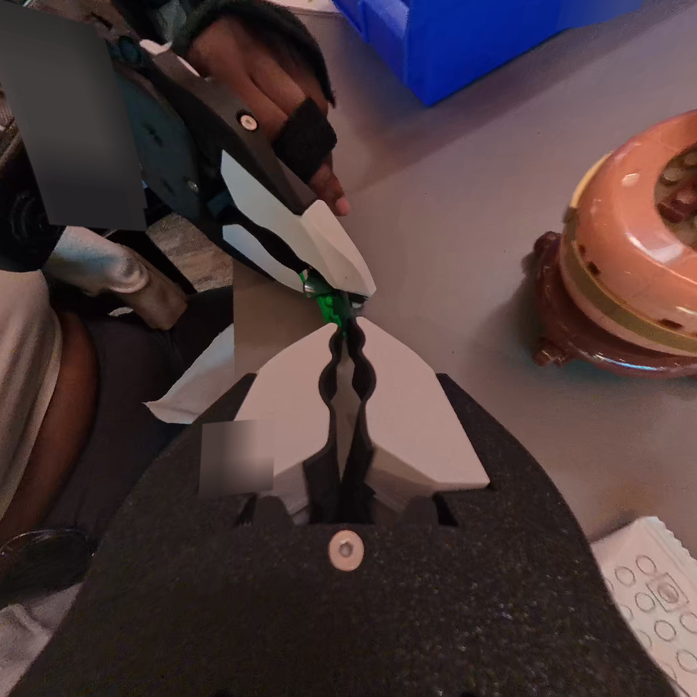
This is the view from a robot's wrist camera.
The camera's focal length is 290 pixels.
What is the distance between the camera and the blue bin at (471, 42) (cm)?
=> 18.2
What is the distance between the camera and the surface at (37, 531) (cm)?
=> 23.9
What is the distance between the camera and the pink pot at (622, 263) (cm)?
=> 8.7
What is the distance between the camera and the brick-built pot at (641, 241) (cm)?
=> 8.5
